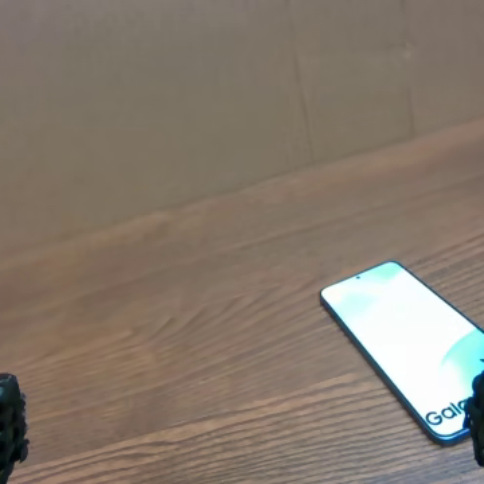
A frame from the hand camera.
Range to the phone?
Answer:
Approx. 0.299 m
Would the gripper have to move left or right to meet the phone?
Answer:
Right
